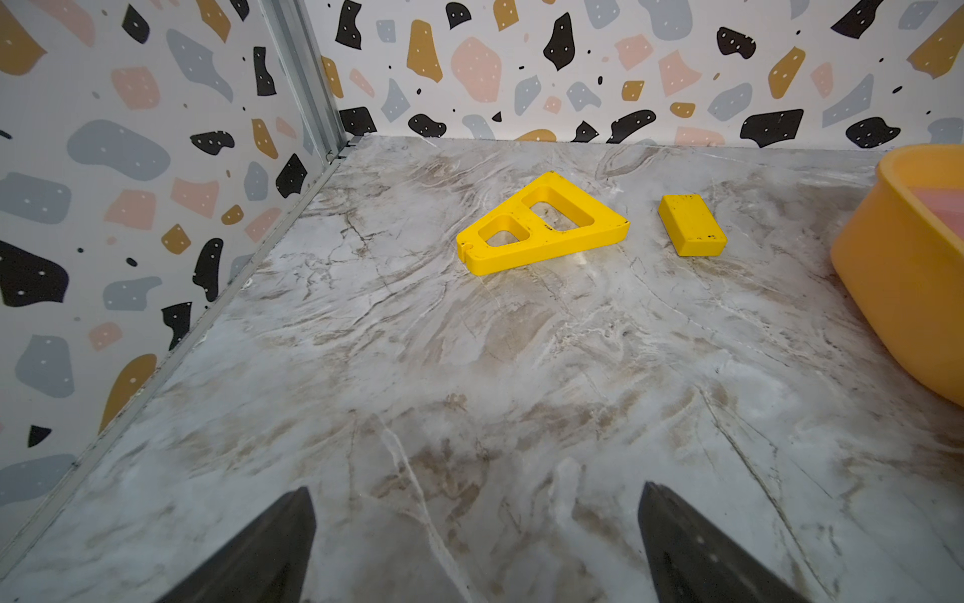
Side offset from my fingertips to the small yellow block @ (698, 237) in cm? Leave out the unit. Positive means right.
16.4
Measured only along the gripper's pointing direction, how far away from the fingertips is the small yellow block @ (698, 237) in cm? Leave out the unit.
18.5
